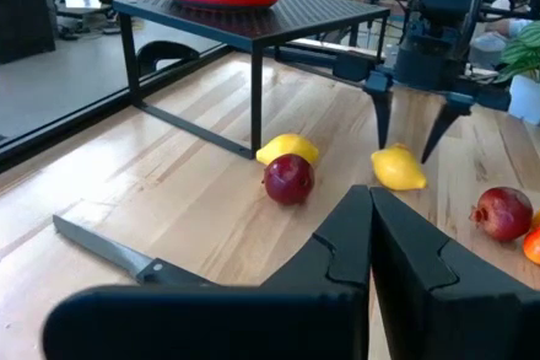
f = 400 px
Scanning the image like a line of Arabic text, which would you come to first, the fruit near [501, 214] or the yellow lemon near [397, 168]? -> the fruit
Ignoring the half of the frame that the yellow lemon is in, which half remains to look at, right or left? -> left
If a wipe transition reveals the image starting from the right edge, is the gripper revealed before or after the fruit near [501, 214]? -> after
